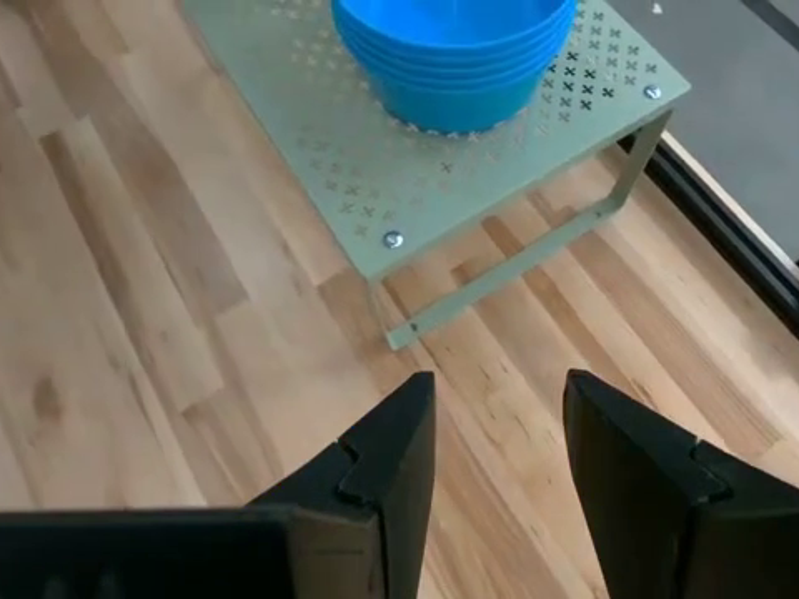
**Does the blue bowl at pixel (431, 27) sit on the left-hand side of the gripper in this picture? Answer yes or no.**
Yes.

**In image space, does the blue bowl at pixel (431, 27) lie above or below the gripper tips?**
Above.

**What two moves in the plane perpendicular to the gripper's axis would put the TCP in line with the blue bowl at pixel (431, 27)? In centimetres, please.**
Left by 2.2 cm and up by 9.3 cm.

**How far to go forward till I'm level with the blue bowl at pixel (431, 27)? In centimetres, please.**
23.4 cm.

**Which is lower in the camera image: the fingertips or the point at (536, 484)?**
The point at (536, 484).

